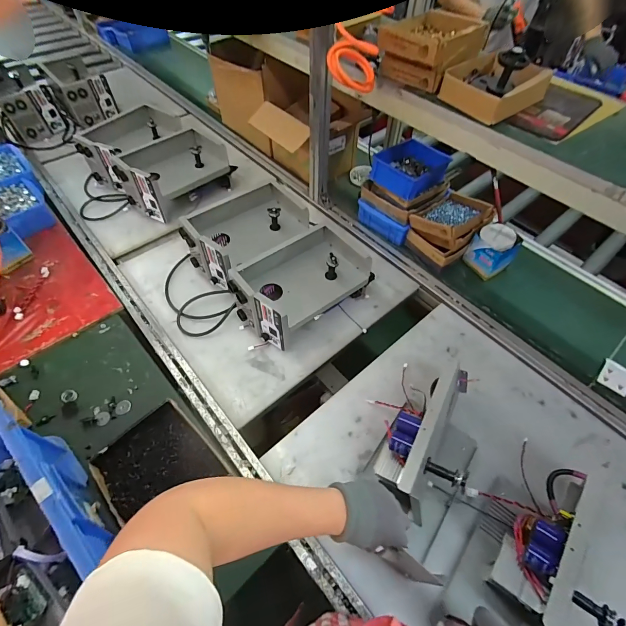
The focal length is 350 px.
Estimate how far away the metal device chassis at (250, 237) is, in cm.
92.3
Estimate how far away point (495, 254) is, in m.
0.892
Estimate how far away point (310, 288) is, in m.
0.759
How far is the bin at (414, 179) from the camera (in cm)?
94.8
